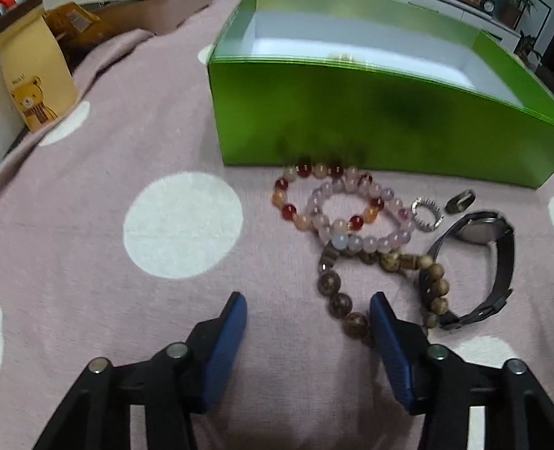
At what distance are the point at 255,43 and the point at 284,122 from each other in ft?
0.625

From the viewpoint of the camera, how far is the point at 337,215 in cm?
15.4

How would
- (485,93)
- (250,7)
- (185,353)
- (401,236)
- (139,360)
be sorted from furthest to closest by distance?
(485,93) > (250,7) > (401,236) > (139,360) > (185,353)

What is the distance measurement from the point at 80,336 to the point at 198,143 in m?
0.142

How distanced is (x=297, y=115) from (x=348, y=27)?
20.8 cm

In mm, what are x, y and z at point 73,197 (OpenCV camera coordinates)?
(-143, -19, 158)

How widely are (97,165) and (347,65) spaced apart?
177mm

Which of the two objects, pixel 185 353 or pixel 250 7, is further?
pixel 250 7

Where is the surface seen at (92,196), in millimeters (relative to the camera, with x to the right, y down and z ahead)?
(-124, -19, 158)

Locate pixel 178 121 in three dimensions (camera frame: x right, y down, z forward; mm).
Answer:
(-76, -78, 194)

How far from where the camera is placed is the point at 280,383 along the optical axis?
0.110 meters

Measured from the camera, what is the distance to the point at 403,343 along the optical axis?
0.260 feet

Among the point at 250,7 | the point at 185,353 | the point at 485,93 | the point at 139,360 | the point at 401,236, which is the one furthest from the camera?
the point at 485,93

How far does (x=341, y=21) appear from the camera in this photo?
242mm

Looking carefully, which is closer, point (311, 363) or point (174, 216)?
point (311, 363)

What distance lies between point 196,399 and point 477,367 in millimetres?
86

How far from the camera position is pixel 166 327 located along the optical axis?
0.121 meters

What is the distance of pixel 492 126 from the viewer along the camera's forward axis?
0.412 ft

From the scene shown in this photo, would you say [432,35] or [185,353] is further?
[432,35]

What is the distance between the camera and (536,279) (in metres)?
0.131

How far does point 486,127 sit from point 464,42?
22.2cm

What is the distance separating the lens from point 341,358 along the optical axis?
0.115 meters

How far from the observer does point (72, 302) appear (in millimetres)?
123
